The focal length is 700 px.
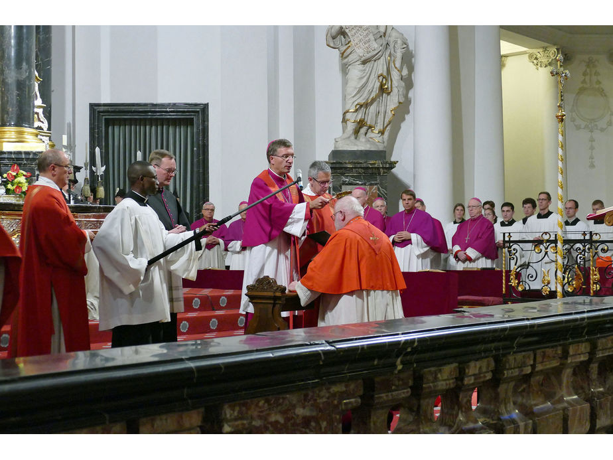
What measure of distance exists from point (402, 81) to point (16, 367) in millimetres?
11402

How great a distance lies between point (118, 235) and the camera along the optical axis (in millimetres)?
4297

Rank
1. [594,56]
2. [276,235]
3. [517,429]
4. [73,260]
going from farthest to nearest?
[594,56], [276,235], [73,260], [517,429]

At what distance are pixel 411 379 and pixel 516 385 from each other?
610 millimetres

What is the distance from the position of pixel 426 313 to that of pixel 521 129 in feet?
42.4

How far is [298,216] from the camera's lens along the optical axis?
551cm

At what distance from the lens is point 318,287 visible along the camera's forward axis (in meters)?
4.77

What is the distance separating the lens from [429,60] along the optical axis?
41.8 feet

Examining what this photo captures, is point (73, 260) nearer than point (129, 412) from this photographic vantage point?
No

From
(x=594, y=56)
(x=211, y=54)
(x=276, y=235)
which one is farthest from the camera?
(x=594, y=56)

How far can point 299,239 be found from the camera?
593 centimetres

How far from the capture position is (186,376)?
5.21 ft

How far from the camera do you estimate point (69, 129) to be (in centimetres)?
945

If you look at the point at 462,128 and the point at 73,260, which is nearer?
the point at 73,260

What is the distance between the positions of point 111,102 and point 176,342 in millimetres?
11339

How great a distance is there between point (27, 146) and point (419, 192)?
696 cm

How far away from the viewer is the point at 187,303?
6785 mm

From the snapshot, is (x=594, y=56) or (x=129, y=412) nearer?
(x=129, y=412)

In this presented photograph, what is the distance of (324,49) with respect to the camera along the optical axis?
1322cm

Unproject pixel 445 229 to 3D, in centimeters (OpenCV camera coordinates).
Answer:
(240, -1, 1214)

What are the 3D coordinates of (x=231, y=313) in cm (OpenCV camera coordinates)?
(-70, 79, 661)

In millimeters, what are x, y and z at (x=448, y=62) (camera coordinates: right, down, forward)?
(2584, -3051, 12812)

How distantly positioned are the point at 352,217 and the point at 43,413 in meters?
3.79
